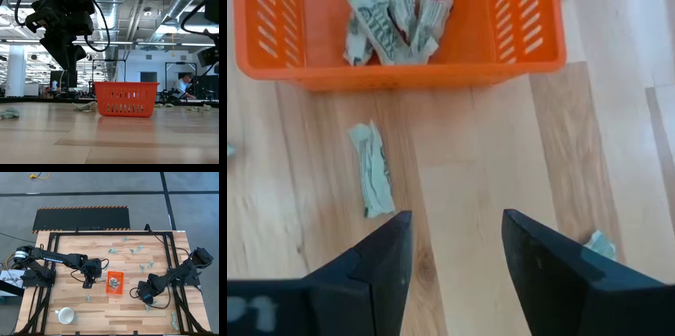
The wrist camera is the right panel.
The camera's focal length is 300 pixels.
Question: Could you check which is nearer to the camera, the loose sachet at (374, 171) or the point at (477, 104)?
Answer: loose sachet at (374, 171)

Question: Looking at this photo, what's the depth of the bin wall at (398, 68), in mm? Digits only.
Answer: 138

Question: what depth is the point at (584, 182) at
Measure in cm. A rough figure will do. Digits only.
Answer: 22

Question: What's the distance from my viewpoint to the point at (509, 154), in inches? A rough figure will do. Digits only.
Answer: 8

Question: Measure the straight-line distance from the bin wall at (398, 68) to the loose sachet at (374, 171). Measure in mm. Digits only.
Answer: 65

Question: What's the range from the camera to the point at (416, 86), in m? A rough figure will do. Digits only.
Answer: 0.19

